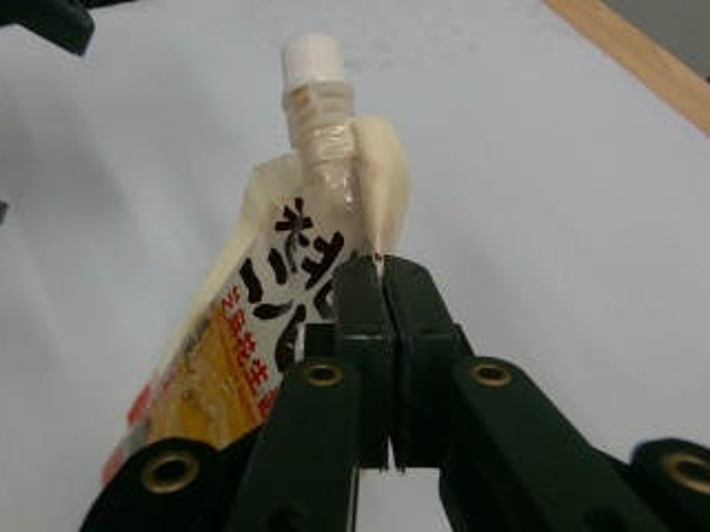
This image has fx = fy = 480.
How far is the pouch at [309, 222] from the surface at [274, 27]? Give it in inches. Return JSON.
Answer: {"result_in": 10.1}
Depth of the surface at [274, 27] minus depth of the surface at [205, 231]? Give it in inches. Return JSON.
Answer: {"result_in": 3.6}
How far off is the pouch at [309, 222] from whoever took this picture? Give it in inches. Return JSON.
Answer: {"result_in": 5.1}
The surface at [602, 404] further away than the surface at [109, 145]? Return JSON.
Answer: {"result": false}
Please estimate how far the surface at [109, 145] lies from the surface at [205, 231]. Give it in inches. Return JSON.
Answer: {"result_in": 3.2}
